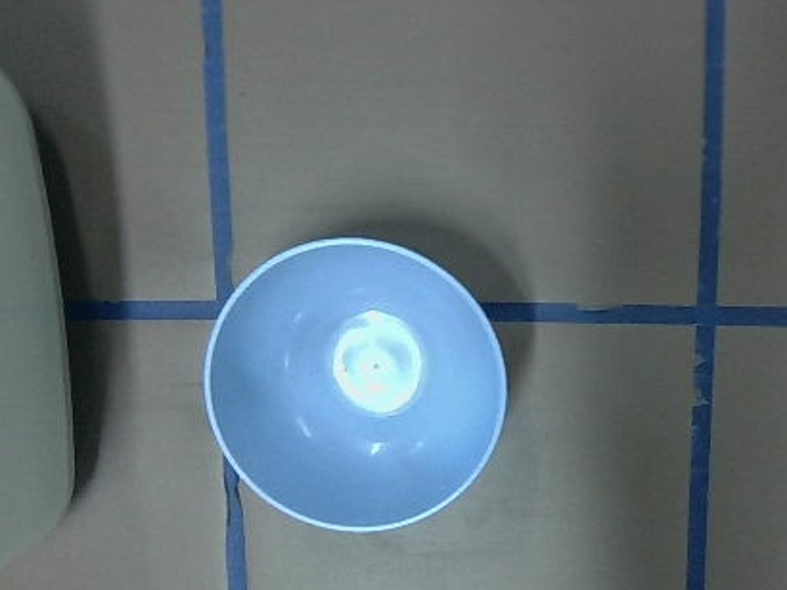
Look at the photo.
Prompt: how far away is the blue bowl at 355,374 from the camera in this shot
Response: 456 millimeters

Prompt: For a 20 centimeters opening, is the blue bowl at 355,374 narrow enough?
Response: Yes

